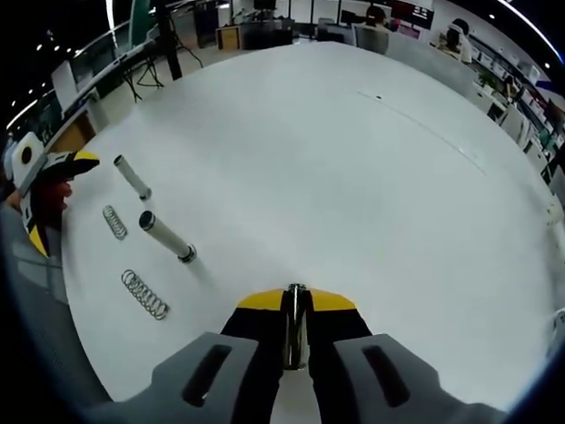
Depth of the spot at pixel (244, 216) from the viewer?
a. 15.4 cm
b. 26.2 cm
a. 15.4 cm
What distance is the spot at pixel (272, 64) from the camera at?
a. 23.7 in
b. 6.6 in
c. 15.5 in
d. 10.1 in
c. 15.5 in
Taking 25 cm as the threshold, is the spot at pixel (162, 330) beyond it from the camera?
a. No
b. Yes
a. No
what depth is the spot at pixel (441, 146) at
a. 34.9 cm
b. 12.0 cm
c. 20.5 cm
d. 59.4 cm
c. 20.5 cm
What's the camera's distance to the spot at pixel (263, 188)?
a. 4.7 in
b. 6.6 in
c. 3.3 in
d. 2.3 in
b. 6.6 in
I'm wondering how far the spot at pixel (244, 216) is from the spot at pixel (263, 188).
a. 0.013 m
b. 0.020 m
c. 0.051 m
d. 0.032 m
d. 0.032 m
